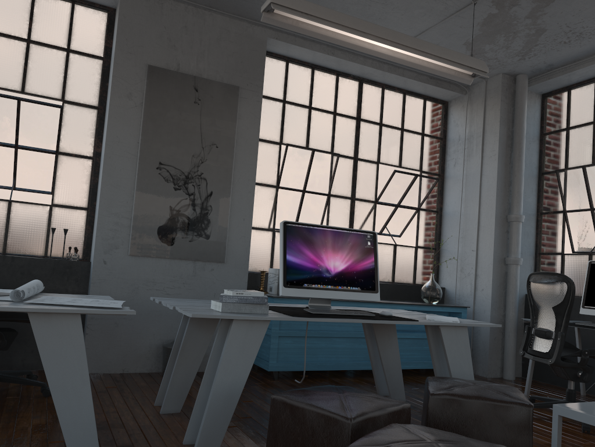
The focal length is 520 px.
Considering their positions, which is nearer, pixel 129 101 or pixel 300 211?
pixel 129 101

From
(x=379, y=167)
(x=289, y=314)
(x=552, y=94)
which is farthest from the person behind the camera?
(x=379, y=167)

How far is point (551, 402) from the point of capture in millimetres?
3856

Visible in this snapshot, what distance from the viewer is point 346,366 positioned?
4.74 metres

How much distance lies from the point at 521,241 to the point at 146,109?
13.5 ft

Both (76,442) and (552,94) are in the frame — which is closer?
(76,442)

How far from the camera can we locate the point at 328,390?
2325 mm

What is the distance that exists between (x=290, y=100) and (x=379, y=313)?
9.15 ft

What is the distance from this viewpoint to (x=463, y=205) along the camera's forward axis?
592 cm

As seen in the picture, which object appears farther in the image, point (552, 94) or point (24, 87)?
point (552, 94)

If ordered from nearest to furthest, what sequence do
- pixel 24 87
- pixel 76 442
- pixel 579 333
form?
pixel 76 442, pixel 24 87, pixel 579 333

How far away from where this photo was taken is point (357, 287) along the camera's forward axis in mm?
3374

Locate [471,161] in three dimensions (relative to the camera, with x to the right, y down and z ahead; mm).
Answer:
(1986, -870, 5879)

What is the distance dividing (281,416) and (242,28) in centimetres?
384

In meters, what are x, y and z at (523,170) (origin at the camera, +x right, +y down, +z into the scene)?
(2.42, -0.72, 5.52)

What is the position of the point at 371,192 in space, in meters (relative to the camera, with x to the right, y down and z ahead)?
(0.83, -0.51, 5.82)

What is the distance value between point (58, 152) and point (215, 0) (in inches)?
74.9

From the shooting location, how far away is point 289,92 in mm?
5401

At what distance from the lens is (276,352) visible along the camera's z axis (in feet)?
14.5

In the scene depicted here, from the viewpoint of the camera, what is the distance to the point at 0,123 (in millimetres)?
4096

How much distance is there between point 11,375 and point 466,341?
118 inches

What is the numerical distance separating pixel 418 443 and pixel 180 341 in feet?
6.96

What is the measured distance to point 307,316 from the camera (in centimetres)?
280
